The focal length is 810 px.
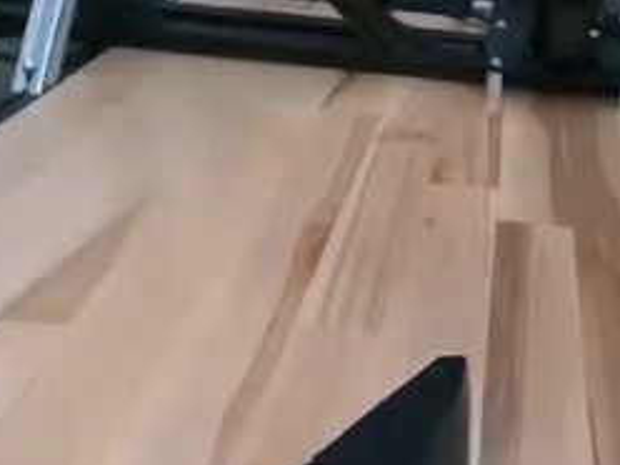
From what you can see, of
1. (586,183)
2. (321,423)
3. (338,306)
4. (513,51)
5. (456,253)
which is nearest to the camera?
(321,423)

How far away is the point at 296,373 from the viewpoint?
0.354 meters

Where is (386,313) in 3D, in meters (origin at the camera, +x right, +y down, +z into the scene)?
(0.037, 0.039, 0.389)

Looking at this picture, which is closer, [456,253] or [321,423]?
[321,423]

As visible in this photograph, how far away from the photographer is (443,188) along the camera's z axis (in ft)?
1.640

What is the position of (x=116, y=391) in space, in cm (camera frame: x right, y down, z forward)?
(-7.4, 6.4, 35.0)

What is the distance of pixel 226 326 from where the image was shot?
384mm

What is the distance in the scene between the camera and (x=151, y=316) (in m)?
0.393

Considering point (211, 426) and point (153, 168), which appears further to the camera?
point (153, 168)

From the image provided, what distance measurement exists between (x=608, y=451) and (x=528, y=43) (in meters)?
0.430

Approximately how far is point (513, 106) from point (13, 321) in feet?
1.281

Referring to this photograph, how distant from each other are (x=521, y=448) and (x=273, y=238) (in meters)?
0.193

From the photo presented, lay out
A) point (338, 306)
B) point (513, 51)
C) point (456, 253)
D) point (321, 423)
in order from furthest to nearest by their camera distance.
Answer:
point (513, 51), point (456, 253), point (338, 306), point (321, 423)

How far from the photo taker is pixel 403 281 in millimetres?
412

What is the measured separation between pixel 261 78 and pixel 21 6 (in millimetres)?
221

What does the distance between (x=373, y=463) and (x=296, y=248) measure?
367mm

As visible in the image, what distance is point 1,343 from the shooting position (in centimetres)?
37.9

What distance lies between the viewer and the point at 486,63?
65.3cm

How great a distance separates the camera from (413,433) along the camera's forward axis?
0.262ft

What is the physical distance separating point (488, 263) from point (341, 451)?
14.12 inches

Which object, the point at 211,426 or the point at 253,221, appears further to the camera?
the point at 253,221

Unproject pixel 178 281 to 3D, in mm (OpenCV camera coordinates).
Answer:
(-60, 24, 418)

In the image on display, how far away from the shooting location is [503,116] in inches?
23.71
